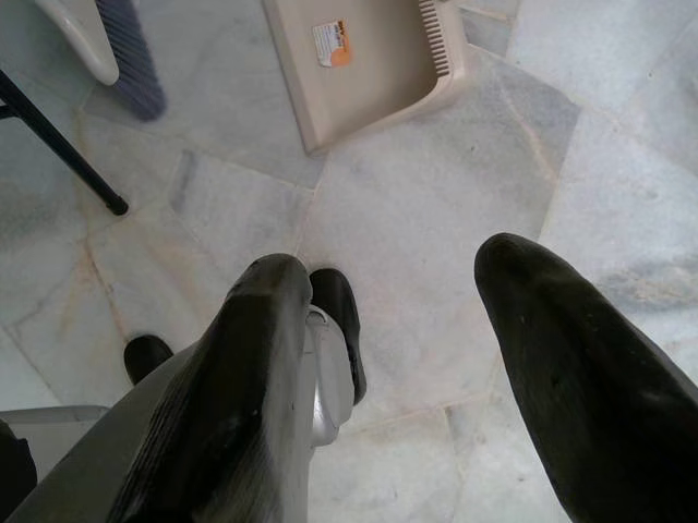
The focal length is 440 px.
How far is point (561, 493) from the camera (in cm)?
7.1
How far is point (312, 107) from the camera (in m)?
0.62
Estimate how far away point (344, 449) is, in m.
0.64
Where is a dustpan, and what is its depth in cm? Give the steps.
Location: (366, 64)
Edges: (286, 78), (461, 28)
Size in the image = sqrt((461 - 286)**2 + (78 - 28)**2) = 182 px
Physical size ~ 24.2 cm
Distance = focal length * physical size / size in the image = 440 * 24.2 / 182 = 58.5 cm
